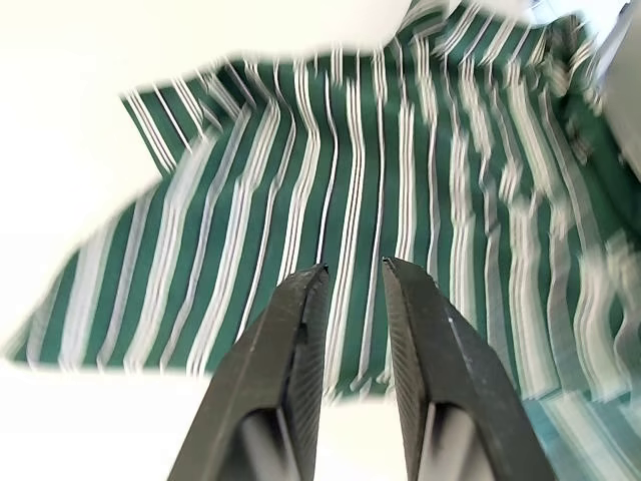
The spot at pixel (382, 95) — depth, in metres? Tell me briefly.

The camera is separated from the spot at pixel (382, 95) by 0.254 m.

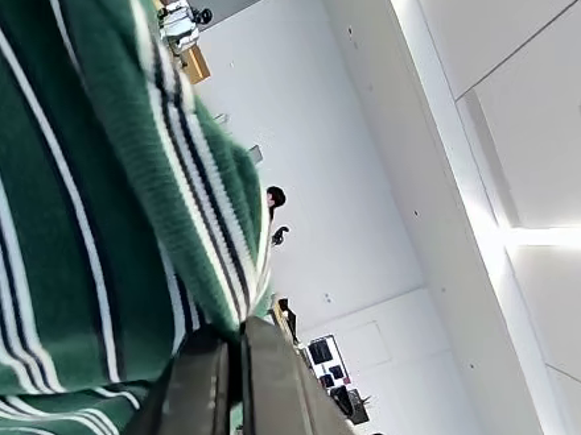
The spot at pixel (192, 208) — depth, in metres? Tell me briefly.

The camera is separated from the spot at pixel (192, 208) by 0.086 m.

